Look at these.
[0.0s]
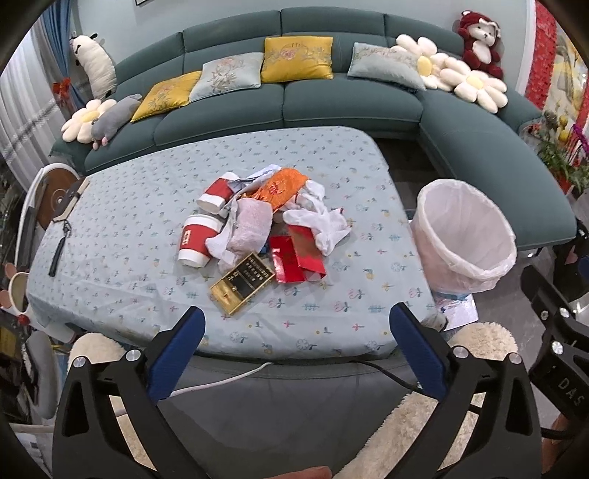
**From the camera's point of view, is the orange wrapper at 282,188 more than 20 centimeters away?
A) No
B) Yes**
B

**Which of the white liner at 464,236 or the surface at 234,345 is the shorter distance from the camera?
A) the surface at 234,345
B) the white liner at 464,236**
A

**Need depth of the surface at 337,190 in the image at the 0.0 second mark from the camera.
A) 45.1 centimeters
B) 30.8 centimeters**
A

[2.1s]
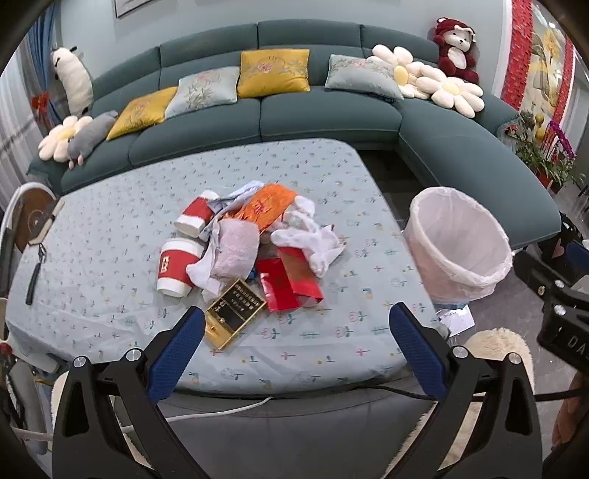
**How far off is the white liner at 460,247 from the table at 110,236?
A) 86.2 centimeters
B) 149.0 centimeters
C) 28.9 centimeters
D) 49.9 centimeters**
A

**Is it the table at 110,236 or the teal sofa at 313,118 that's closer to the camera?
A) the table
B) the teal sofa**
A

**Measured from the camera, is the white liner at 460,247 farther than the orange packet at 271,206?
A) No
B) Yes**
B

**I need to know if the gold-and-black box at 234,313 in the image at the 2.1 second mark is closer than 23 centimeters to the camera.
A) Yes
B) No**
B

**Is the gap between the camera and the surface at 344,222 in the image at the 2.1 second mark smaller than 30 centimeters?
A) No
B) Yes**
A

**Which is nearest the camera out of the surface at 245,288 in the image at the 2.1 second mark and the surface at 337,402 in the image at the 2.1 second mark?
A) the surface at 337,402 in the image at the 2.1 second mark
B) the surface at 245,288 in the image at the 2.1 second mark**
A

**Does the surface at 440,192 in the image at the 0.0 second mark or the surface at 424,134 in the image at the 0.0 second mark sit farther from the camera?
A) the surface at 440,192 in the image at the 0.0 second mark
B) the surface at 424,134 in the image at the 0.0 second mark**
B

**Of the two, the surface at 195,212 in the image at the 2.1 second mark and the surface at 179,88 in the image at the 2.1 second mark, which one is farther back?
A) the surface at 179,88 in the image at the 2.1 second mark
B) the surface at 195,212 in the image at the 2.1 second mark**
A

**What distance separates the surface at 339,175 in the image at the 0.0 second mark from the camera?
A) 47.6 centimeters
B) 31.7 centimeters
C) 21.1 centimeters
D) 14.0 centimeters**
A

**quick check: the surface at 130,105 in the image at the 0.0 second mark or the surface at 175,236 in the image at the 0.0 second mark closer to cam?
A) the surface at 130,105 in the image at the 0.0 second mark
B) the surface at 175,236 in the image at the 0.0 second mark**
B

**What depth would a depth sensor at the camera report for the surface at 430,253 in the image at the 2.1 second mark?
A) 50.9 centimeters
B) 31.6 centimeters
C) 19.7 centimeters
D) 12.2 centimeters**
B

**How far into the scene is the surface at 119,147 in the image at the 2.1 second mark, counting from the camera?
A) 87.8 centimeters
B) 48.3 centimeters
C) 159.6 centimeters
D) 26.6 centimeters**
A

